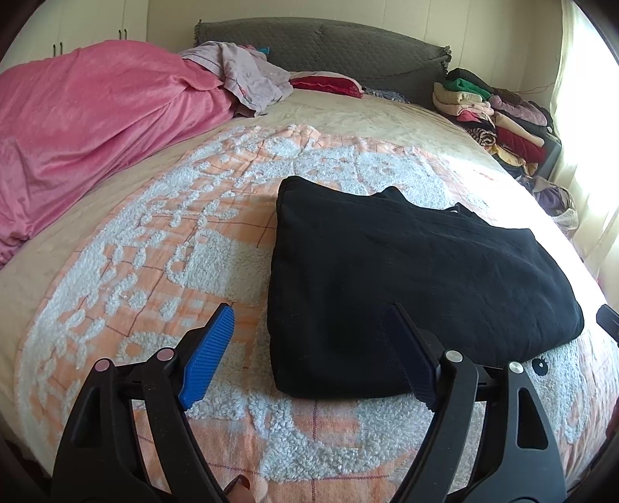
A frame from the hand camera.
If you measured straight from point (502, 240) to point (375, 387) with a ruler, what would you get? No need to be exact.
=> 31 centimetres
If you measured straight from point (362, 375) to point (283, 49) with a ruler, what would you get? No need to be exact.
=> 208 centimetres
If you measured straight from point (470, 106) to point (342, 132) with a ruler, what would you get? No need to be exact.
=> 131 centimetres
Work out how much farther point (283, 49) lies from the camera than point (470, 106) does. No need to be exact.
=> 26 centimetres
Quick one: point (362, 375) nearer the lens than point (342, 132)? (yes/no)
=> Yes
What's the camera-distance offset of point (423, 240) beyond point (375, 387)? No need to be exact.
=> 11 centimetres
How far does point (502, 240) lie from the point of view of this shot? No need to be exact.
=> 28 centimetres
